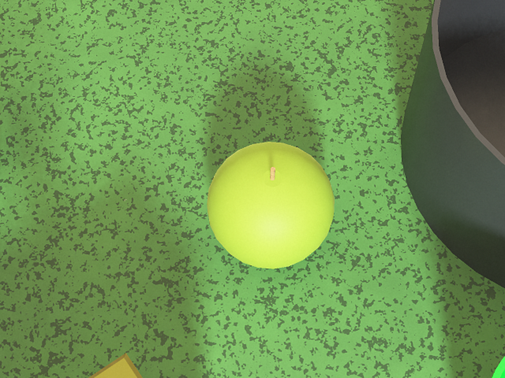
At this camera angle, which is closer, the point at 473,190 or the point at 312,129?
the point at 473,190

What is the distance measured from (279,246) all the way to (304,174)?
4.0 centimetres

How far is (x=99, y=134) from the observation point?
1.781 feet

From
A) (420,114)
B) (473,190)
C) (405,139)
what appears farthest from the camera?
(405,139)

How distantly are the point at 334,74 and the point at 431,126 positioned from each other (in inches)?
4.72

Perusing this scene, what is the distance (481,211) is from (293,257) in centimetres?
10.0

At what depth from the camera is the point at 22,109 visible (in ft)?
1.80

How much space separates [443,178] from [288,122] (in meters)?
0.12

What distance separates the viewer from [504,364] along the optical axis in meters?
0.38

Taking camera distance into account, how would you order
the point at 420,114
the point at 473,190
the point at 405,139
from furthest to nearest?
the point at 405,139 → the point at 420,114 → the point at 473,190

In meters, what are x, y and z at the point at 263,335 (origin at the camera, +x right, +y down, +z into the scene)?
(0.006, 0.080, 0.487)

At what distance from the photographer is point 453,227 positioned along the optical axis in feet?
1.60

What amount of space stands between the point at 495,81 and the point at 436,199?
113 mm

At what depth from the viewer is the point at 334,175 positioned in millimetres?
532

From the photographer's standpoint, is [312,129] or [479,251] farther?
[312,129]

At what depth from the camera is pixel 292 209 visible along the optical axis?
0.46 metres

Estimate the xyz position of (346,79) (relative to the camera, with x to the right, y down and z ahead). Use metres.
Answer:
(0.059, -0.070, 0.563)

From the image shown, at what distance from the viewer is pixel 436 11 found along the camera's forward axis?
1.457 ft

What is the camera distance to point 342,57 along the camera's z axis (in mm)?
570

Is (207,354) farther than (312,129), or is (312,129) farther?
(312,129)

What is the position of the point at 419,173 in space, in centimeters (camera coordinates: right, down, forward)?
(9.4, -0.9, 50.0)

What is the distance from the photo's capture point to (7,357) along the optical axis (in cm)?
48.0

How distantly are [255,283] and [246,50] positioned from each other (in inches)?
6.31
